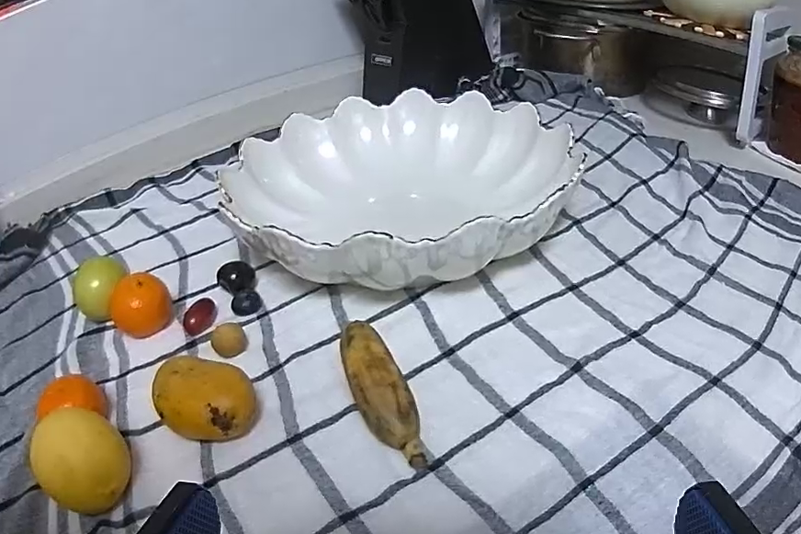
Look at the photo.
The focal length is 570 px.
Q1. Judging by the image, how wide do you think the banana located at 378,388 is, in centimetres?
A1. About 2.9 centimetres, judging by the image.

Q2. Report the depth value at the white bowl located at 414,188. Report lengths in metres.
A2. 0.505 metres or so.

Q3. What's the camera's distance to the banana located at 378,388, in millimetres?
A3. Close to 295 millimetres.

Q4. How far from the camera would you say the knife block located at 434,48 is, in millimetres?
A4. The camera is 643 millimetres from the knife block located at 434,48.

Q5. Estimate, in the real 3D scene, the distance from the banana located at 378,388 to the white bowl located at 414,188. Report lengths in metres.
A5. About 0.261 metres, straight-line.

